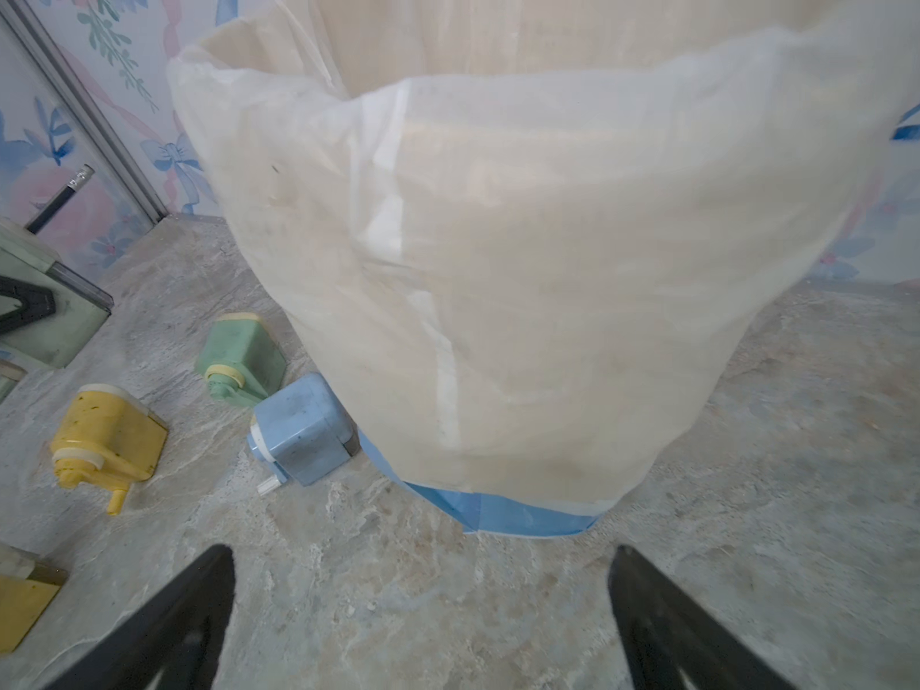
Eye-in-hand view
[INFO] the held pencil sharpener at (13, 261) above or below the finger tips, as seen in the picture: above
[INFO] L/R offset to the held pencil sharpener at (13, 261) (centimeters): 26 left
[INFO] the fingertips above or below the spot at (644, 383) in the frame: below
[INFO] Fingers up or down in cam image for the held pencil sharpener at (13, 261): up
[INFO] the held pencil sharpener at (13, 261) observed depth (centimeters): 24
